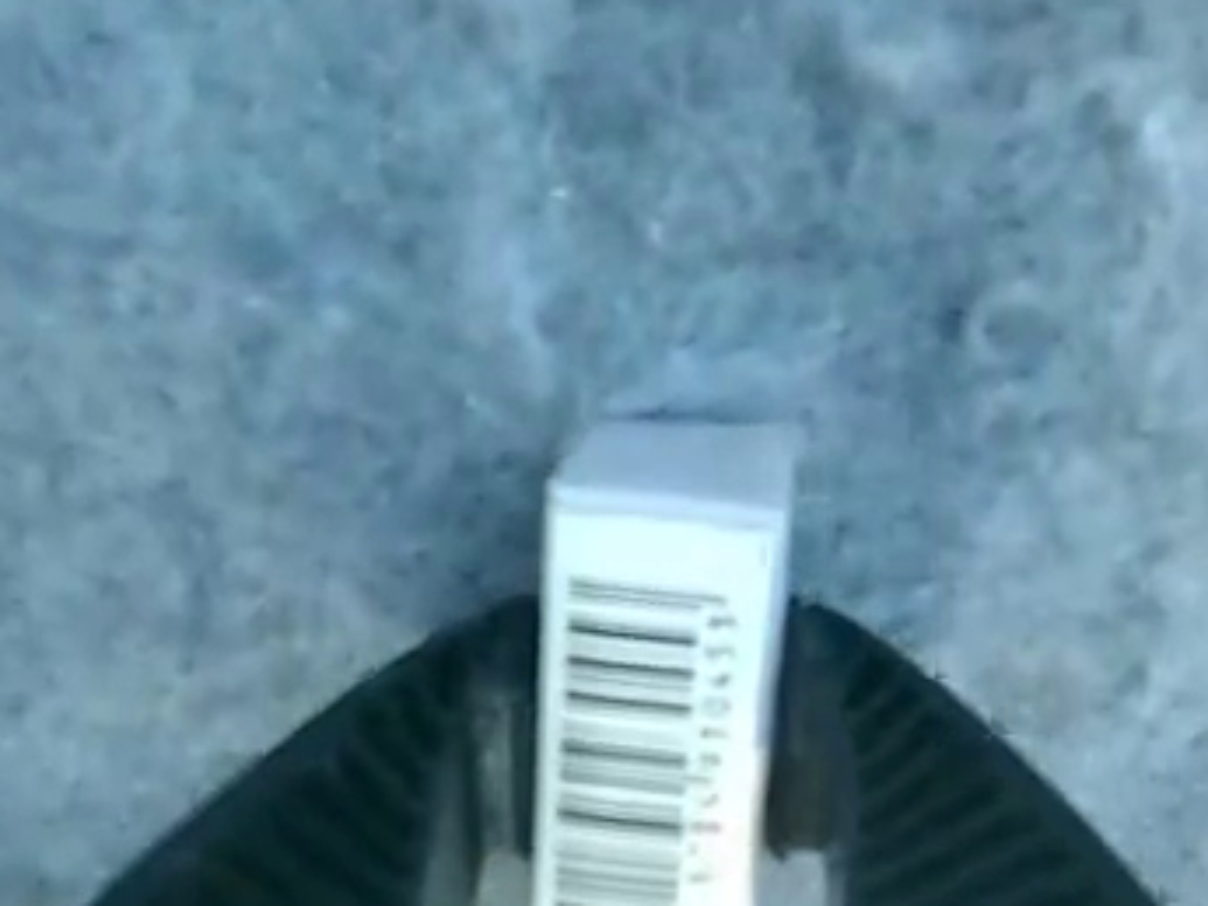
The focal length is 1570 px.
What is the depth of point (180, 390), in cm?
11.4
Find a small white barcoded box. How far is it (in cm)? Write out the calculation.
Position in the image: (663, 519)
Edges: (537, 796), (761, 807)
Size in the image = √((761 − 537)² + (807 − 796)²) = 224 px
Real size ≈ 1.5 cm
Distance = focal length × real size / size in the image = 1570 × 1.5 / 224 = 10.5 cm
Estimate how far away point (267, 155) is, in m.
0.11
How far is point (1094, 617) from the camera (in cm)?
12.0
